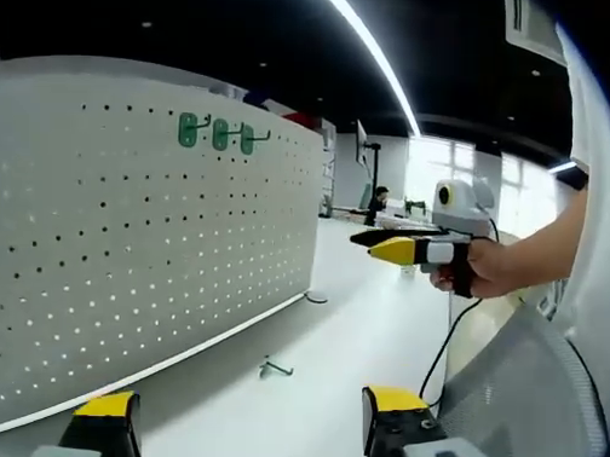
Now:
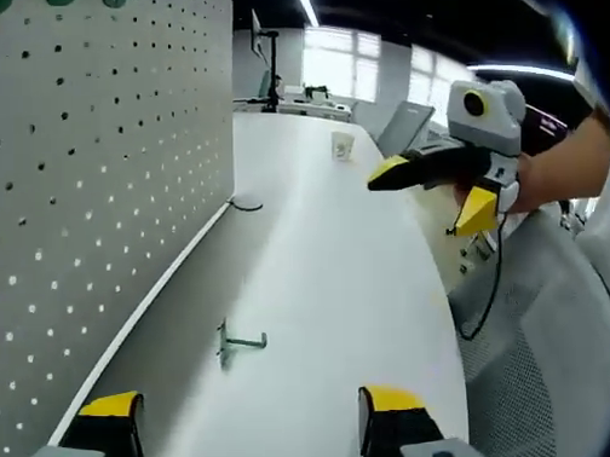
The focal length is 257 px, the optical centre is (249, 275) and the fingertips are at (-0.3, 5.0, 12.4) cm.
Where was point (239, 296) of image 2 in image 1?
[286, 346]
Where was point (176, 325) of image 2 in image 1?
[238, 351]
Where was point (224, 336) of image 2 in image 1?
[267, 360]
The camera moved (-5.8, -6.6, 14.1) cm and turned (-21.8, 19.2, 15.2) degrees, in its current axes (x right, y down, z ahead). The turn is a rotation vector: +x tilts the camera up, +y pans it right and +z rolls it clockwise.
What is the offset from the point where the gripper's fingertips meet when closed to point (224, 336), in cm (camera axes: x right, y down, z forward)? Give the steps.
Match in image 1: (267, 360)
Lens distortion: small
Corrected for the turn = (267, 360) rotated by (21.8, -19.2, -15.2) degrees = (189, 264)
Parallax in y = 264 − 336 = -72 px
Pixels from centre = 264 − 275 = -11 px
Depth = (focal length × move down − pixels from centre × move ahead) / parallax = (257 × (-6.6) − (-11) × 14.1) / (-72) = (-1696.2 − (-155.1)) / (-72) = -1541.1 / (-72) = 21.4 cm
Right of the camera ≈ -2.2 cm
Down from the camera ≈ 5.2 cm
Offset = (right, down, depth) − fingertips = (-2.2, 5.2, 21.4) − (-0.3, 5.0, 12.4) = (-1.9, 0.2, 9.0) cm
Between the fingers? no
